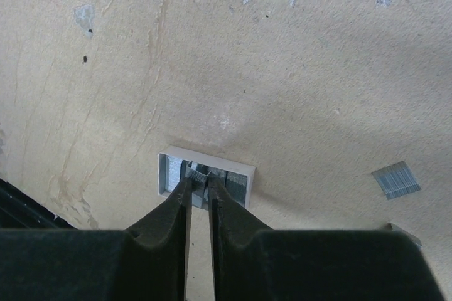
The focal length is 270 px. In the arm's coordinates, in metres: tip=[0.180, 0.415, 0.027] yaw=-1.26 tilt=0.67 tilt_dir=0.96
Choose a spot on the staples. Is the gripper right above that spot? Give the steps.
Staples: pixel (201, 174)
Spot straight below the gripper: (211, 171)
Gap right in the picture ≈ -0.003 m
Gap up in the picture ≈ 0.001 m
Picture right, in the arm's axes = (cos(yaw), sin(yaw)) = (cos(-1.26), sin(-1.26)) = (0.306, -0.952)
Picture up, in the arm's axes = (-sin(yaw), cos(yaw)) = (0.952, 0.306)
Move = gap right × picture right + gap up × picture up = -0.003 × (0.306, -0.952) + 0.001 × (0.952, 0.306) = (0.000, 0.003) m
Goal = tip + move = (0.180, 0.415) + (0.000, 0.003) = (0.180, 0.418) m
Distance to move = √(0.000² + 0.003²) = 0.003 m
Lined up (within 0.02 m)? 0.003 < 0.02, so yes
